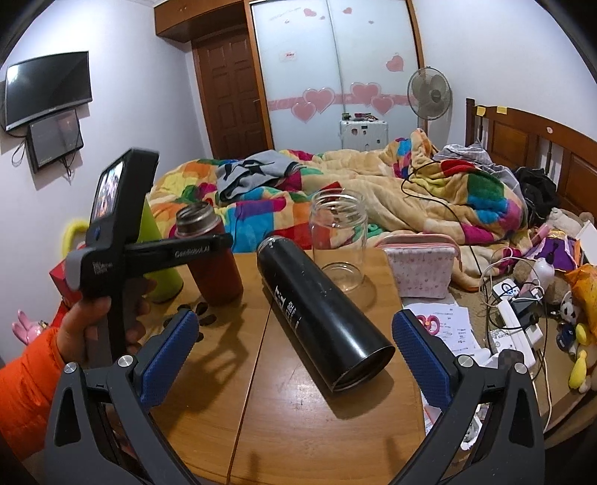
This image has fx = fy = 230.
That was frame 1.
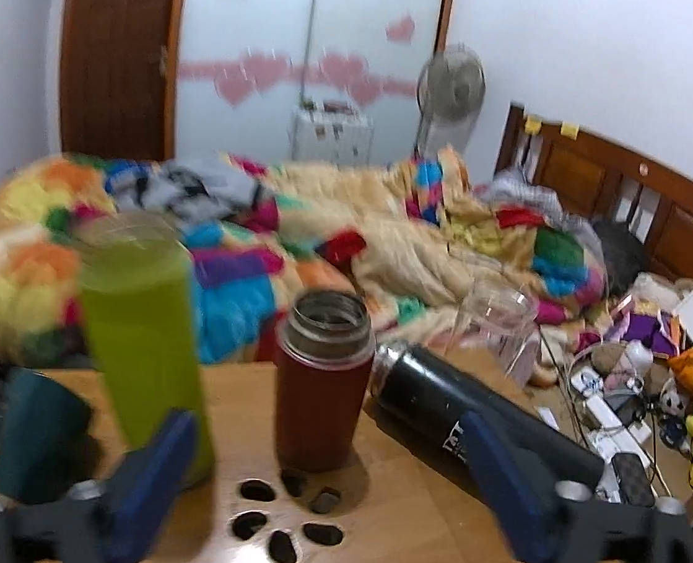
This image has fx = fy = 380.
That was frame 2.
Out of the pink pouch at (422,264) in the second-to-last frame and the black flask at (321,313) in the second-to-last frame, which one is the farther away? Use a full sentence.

Between the pink pouch at (422,264) in the second-to-last frame and the black flask at (321,313) in the second-to-last frame, the more distant from the lens is the pink pouch.

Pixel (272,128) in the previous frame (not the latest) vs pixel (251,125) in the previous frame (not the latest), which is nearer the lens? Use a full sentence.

Between pixel (272,128) in the previous frame (not the latest) and pixel (251,125) in the previous frame (not the latest), the one more in the foreground is pixel (272,128) in the previous frame (not the latest).

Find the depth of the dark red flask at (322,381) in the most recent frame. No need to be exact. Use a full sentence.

Measured from the camera, the dark red flask at (322,381) in the most recent frame is 21cm away.

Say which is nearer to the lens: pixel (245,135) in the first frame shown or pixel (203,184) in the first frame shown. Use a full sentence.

Looking at pixel (245,135) in the first frame shown and pixel (203,184) in the first frame shown, the camera sits closer to pixel (203,184) in the first frame shown.

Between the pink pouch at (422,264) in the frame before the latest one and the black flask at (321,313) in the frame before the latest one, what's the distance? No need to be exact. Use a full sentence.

Measured in 3D, the distance from the pink pouch at (422,264) in the frame before the latest one to the black flask at (321,313) in the frame before the latest one is 35cm.

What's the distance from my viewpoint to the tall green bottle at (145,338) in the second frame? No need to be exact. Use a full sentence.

Judging by eye, the tall green bottle at (145,338) in the second frame is 16cm from the camera.

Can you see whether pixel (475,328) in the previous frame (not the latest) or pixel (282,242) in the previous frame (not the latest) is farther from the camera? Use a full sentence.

Looking at pixel (475,328) in the previous frame (not the latest) and pixel (282,242) in the previous frame (not the latest), the one further back is pixel (475,328) in the previous frame (not the latest).

